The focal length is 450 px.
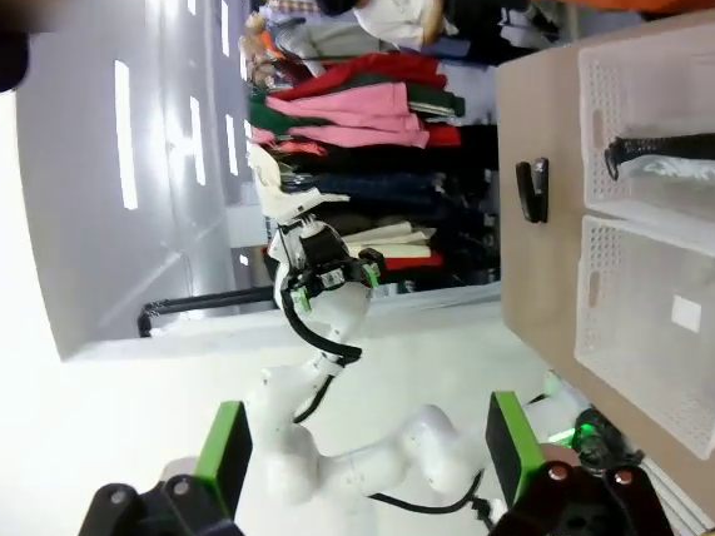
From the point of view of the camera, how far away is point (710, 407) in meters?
0.40

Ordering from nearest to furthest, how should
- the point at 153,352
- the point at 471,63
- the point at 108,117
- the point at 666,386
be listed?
the point at 666,386 < the point at 153,352 < the point at 471,63 < the point at 108,117

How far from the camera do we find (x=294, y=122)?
1.84 metres

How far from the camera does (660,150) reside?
368 mm

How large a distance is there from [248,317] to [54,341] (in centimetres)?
103.9

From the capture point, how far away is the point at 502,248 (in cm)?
100.2

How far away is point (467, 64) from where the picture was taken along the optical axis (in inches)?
84.82

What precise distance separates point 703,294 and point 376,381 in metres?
1.81

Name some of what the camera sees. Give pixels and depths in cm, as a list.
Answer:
- stapler [531, 190]: 77.5 cm

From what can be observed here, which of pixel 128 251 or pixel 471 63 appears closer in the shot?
pixel 471 63

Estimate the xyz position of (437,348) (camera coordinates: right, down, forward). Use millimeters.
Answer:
(378, 381, 2100)

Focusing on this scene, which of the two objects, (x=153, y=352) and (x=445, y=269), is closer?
(x=153, y=352)

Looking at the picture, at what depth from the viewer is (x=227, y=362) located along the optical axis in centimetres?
194.5

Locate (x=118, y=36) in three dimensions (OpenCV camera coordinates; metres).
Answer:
(-1.792, -1.732, 2.767)

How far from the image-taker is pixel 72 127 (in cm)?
217.0

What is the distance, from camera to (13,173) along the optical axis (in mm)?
1634

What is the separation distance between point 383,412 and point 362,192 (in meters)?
1.08

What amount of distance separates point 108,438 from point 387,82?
2.20 m
